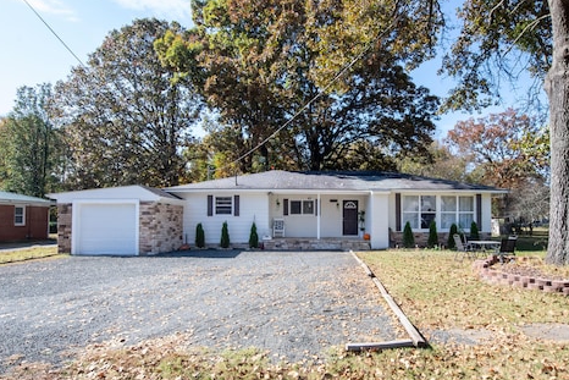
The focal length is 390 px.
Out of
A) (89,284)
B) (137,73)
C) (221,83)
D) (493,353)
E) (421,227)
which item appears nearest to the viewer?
(493,353)

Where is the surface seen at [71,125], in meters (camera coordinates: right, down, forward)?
(-14.66, -4.41, 28.62)

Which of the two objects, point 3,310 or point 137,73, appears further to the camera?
point 137,73

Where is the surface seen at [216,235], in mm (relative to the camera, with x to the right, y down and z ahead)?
(-2890, 1983, 17006)

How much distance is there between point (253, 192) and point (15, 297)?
408 inches

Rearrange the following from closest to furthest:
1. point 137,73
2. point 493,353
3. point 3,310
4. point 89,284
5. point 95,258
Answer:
point 493,353 < point 3,310 < point 89,284 < point 95,258 < point 137,73

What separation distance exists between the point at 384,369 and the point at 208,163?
2806cm

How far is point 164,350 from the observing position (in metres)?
4.29

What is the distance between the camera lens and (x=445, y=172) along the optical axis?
116 ft

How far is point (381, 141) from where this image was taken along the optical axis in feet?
81.6

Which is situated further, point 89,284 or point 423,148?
point 423,148

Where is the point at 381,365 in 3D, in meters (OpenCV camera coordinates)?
(0.95, 1.71, 3.61)

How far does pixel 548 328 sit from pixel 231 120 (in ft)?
73.5

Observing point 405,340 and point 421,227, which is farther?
point 421,227

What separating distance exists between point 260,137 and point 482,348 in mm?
20287

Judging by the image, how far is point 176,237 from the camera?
16432 millimetres

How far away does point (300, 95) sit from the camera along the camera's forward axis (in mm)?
22940

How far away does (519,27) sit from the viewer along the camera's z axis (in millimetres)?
11189

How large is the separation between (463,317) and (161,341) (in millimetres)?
3992

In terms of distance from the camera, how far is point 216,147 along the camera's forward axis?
26886 mm

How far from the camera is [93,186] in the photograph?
94.0ft

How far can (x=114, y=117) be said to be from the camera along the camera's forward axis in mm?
29018

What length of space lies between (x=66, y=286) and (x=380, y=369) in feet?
23.7
